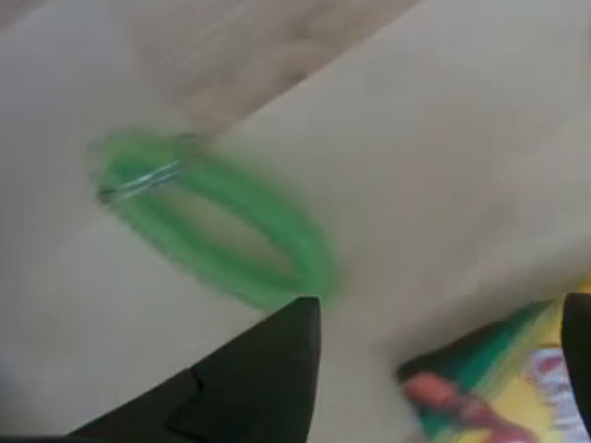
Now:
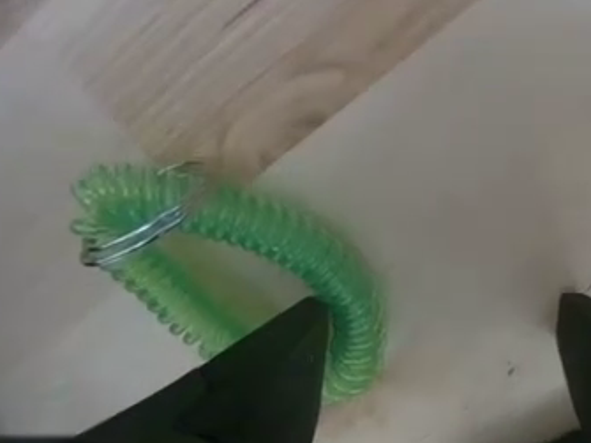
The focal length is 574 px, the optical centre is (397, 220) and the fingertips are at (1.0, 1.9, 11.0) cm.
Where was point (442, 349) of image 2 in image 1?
[378, 267]
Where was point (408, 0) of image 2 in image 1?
out of view
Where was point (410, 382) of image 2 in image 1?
[352, 293]
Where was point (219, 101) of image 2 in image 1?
[228, 54]
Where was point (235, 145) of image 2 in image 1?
[235, 90]
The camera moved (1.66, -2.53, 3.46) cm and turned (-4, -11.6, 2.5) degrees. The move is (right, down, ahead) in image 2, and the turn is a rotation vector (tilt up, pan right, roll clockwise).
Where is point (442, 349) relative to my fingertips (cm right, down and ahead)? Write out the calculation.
Same point in image 1: (378, 267)
Lens distortion: small
Corrected for the turn = (378, 267) rotated by (4, 11.6, -2.5) degrees = (496, 225)
Disparity in y = 225 - 349 = -124 px
Pixels from centre = 225 - 220 = 5 px
Depth = (focal length * move down - pixels from centre * move ahead) / disparity = (574 * (-2.53) - 5 * 3.46) / (-124) = (-1452.22 - 17.3) / (-124) = -1469.52 / (-124) = 11.9 cm
Right of the camera = (x - centre x) * depth / focal length = (442 - 397) * 11.9 / 574 = 0.9 cm
Down from the camera = (y - centre y) * depth / focal length = (349 - 220) * 11.9 / 574 = 2.7 cm
Offset = (right, down, depth) - fingertips = (0.9, 2.7, 11.9) - (1.0, 1.9, 11.0) = (-0.1, 0.8, 0.9) cm
Between the fingers? maybe
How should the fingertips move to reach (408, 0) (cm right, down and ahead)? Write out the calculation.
Same point in image 1: out of view, so can't triangulate
Estimated depth: about 9.0 cm
Right of the camera = (x - centre x) * depth / focal length = (408 - 397) * 9.0 / 574 = 0.2 cm
Down from the camera = (y - centre y) * depth / focal length = (0 - 220) * 9.0 / 574 = -3.4 cm
Offset = (right, down, depth) - fingertips = (0.2, -3.4, 9.0) - (1.0, 1.9, 11.0) = (-0.8, -5.3, -2.0) cm
Between the fingers? no
